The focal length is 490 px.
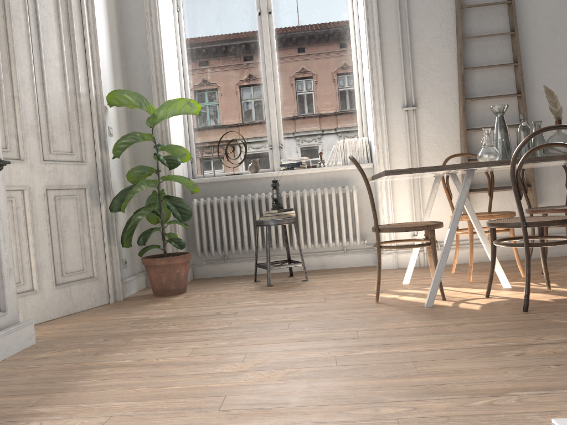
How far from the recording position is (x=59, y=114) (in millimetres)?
3469

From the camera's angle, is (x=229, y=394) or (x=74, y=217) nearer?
(x=229, y=394)

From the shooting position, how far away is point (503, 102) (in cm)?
415

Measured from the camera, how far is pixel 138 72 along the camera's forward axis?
438 cm

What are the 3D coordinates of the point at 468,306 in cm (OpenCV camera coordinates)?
(102, 49, 270)

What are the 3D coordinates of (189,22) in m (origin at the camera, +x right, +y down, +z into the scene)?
(-0.93, -1.92, 4.84)

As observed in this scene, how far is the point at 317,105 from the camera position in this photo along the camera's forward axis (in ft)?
15.7

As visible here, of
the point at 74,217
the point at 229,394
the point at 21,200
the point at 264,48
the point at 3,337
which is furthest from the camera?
the point at 264,48

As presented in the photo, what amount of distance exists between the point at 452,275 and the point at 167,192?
2.50 meters

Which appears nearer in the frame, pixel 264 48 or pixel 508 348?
pixel 508 348

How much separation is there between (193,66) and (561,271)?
3.68 m

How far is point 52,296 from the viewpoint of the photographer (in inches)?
130

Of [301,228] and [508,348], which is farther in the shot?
[301,228]

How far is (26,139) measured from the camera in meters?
3.21

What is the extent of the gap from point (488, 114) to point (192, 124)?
2727mm

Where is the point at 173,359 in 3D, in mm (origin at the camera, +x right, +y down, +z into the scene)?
(-490, 639, 2189)

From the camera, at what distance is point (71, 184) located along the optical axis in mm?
3492

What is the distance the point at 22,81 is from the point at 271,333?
91.8 inches

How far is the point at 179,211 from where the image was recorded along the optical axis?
3.84 meters

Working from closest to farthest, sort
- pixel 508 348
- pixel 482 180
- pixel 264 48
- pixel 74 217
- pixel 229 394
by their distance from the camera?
pixel 229 394 < pixel 508 348 < pixel 74 217 < pixel 482 180 < pixel 264 48

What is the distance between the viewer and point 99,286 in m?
3.66

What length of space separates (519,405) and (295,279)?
272cm

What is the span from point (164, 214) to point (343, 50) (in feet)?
7.61
